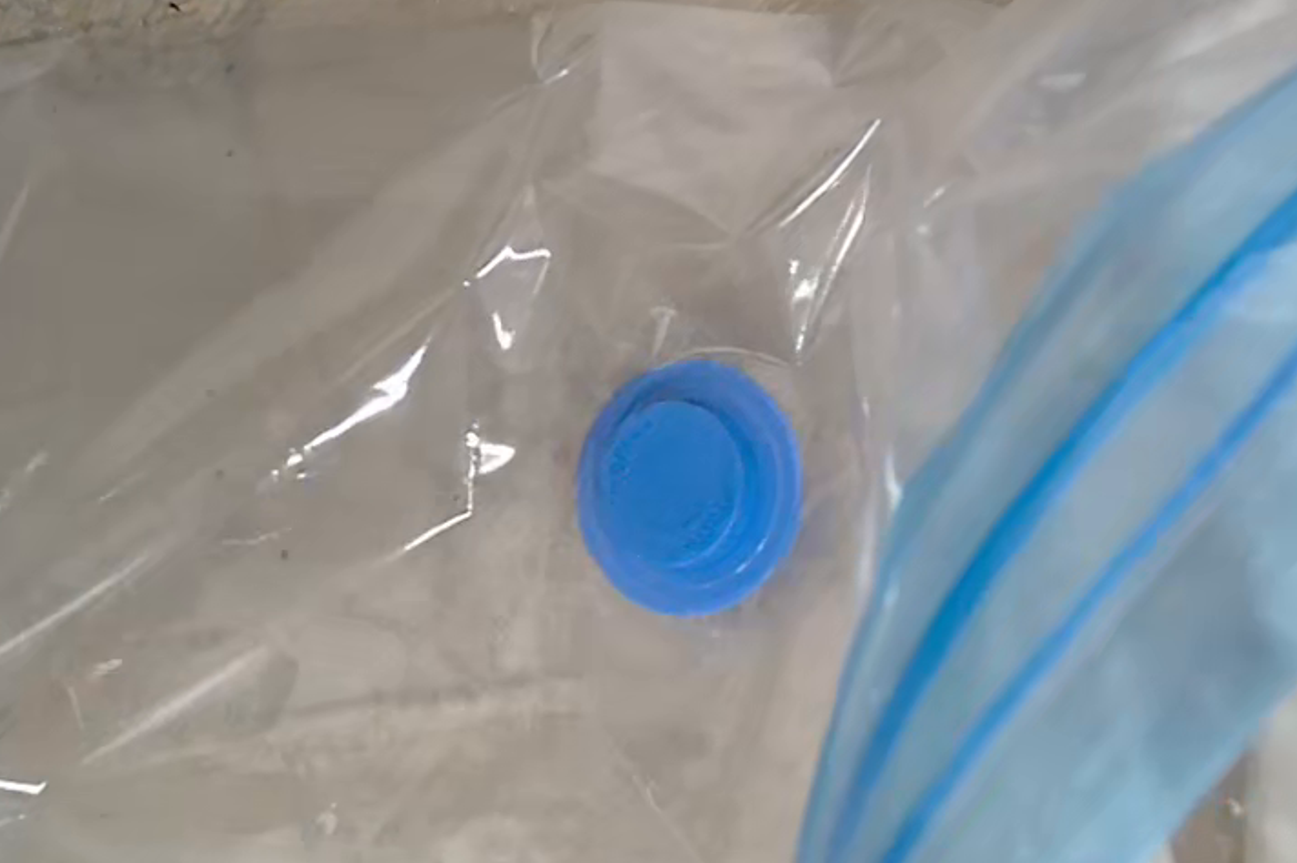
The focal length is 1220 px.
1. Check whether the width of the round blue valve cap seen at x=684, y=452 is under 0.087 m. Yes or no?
yes
